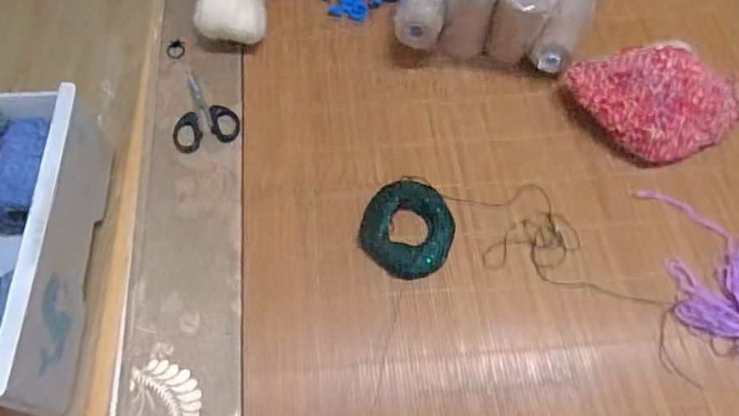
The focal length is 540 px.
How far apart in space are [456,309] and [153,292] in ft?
1.022

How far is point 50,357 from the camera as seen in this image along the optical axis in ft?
2.961

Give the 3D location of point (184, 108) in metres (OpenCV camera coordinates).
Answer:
(-0.228, -0.123, 0.654)

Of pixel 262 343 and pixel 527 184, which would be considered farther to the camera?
pixel 527 184

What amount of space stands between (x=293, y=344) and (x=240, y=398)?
0.069 m

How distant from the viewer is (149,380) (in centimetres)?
51.8

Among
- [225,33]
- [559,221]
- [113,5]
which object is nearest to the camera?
[559,221]

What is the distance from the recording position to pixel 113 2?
1465 mm

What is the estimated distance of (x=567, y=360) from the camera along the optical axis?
0.537 m

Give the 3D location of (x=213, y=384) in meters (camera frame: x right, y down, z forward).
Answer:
(-0.148, 0.166, 0.517)

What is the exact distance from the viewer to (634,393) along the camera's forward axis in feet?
1.732

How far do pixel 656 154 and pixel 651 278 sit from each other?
141 millimetres

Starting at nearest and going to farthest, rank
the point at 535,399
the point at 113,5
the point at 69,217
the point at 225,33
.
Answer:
the point at 535,399
the point at 225,33
the point at 69,217
the point at 113,5

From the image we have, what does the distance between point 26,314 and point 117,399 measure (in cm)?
43.0

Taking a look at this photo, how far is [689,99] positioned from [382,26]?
0.375m

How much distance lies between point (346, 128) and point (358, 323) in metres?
0.233

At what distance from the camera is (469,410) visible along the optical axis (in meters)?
0.515

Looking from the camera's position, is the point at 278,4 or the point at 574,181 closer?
the point at 574,181

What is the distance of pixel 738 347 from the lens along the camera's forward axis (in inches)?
21.24

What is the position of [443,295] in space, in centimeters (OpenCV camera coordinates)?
(7.5, 8.9, 56.1)

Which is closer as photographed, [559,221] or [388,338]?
[388,338]

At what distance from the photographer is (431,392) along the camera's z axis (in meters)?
0.521

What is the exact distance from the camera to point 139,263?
57.0 cm
